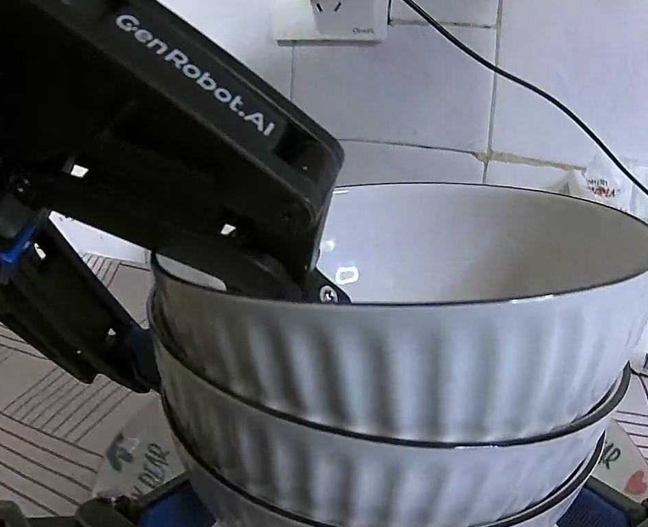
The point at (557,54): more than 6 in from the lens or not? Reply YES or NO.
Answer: YES
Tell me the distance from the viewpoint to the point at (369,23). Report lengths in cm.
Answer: Around 33.8 cm
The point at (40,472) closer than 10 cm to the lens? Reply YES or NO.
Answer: NO
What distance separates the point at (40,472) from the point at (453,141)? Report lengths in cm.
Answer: Around 32.7 cm
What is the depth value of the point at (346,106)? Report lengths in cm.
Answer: Around 36.7 cm
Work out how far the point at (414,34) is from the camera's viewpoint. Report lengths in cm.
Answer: Around 33.3 cm
